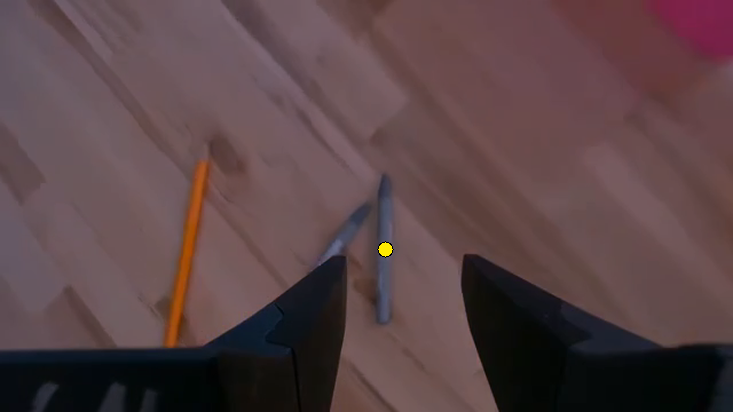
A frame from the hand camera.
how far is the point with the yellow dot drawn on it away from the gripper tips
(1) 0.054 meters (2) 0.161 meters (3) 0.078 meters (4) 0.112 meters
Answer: 4
